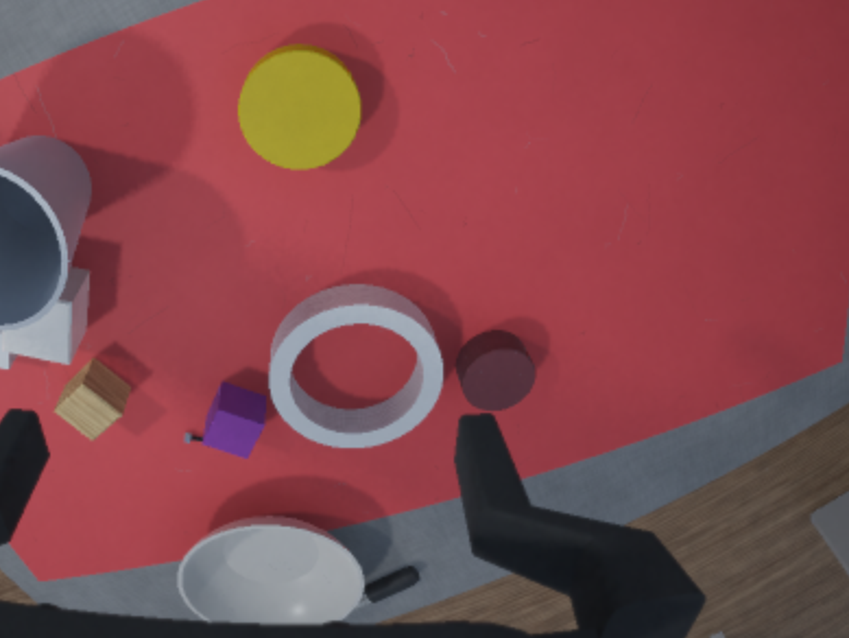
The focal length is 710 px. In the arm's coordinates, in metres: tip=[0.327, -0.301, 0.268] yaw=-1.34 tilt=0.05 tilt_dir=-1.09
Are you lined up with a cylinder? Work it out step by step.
Cylinder: pixel (300, 108)
Going straight down, the gripper lands at: (274, 122)
Gap right in the image ≈ 0.012 m
Gap up in the image ≈ 0.006 m
Image right, in the arm's axes = (cos(yaw), sin(yaw)) = (cos(-1.34), sin(-1.34)) = (0.229, -0.973)
Image up, in the arm's axes = (-sin(yaw), cos(yaw)) = (0.973, 0.229)
Move = gap right × image right + gap up × image up = 0.012 × (0.229, -0.973) + 0.006 × (0.973, 0.229) = (0.009, -0.010) m
Goal = tip + move = (0.327, -0.301) + (0.009, -0.010) = (0.336, -0.311) m
Distance to move = √(0.009² + (-0.010)²) = 0.013 m
Lined up (within 0.02 m)? 0.013 < 0.02, so yes
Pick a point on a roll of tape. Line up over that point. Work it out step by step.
Roll of tape: pixel (367, 418)
Going straight down, the gripper lands at: (274, 122)
Gap right in the image ≈ 0.047 m
Gap up in the image ≈ -0.186 m
Image right, in the arm's axes = (cos(yaw), sin(yaw)) = (cos(-1.34), sin(-1.34)) = (0.229, -0.973)
Image up, in the arm's axes = (-sin(yaw), cos(yaw)) = (0.973, 0.229)
Move = gap right × image right + gap up × image up = 0.047 × (0.229, -0.973) + (-0.186) × (0.973, 0.229) = (-0.170, -0.088) m
Goal = tip + move = (0.327, -0.301) + (-0.170, -0.088) = (0.157, -0.389) m
Distance to move = √((-0.170)² + (-0.088)²) = 0.191 m
Lined up before the move (within 0.02 m)? 0.191 ≥ 0.02, so no
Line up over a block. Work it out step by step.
Block: pixel (55, 326)
Going straight down, the gripper lands at: (274, 122)
Gap right in the image ≈ -0.121 m
Gap up in the image ≈ -0.099 m
Image right, in the arm's axes = (cos(yaw), sin(yaw)) = (cos(-1.34), sin(-1.34)) = (0.229, -0.973)
Image up, in the arm's axes = (-sin(yaw), cos(yaw)) = (0.973, 0.229)
Move = gap right × image right + gap up × image up = -0.121 × (0.229, -0.973) + (-0.099) × (0.973, 0.229) = (-0.124, 0.095) m
Goal = tip + move = (0.327, -0.301) + (-0.124, 0.095) = (0.203, -0.206) m
Distance to move = √((-0.124)² + 0.095²) = 0.156 m
Lined up before the move (within 0.02 m)? 0.156 ≥ 0.02, so no
